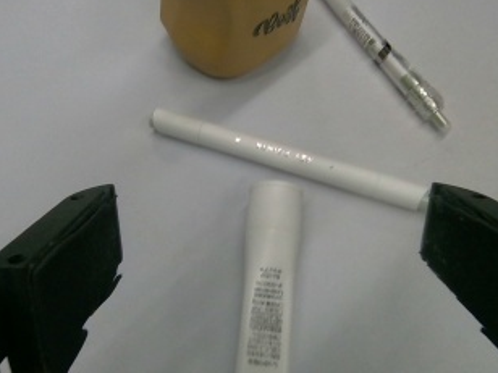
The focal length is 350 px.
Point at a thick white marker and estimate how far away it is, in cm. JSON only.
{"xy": [272, 276], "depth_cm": 13.8}
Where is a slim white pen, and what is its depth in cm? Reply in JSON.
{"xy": [288, 157], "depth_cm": 17.2}
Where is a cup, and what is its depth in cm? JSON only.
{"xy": [236, 25], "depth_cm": 16.8}
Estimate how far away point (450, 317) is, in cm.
15.2
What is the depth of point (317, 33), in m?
0.222
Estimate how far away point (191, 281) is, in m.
0.157
